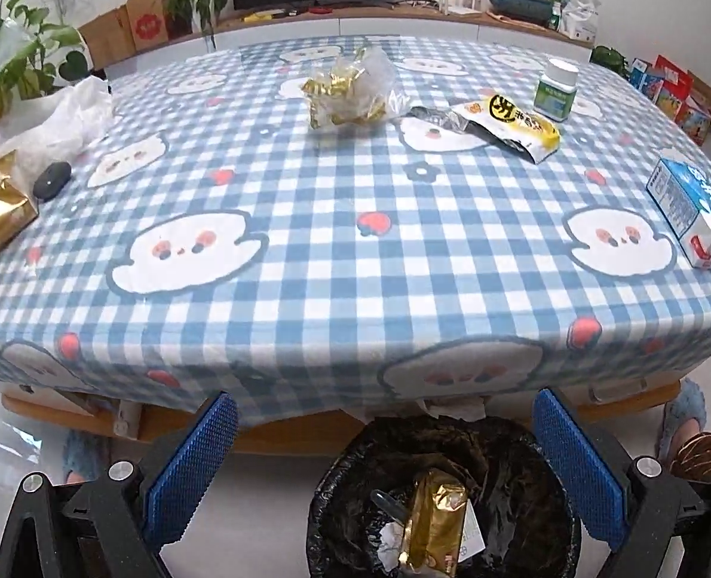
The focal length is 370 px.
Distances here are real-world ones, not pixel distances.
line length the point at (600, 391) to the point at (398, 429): 10.5 inches.
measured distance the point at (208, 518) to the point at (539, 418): 24.8 inches.
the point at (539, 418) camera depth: 3.9 inches.
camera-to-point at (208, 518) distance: 20.2 inches.
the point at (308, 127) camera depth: 13.2 inches.
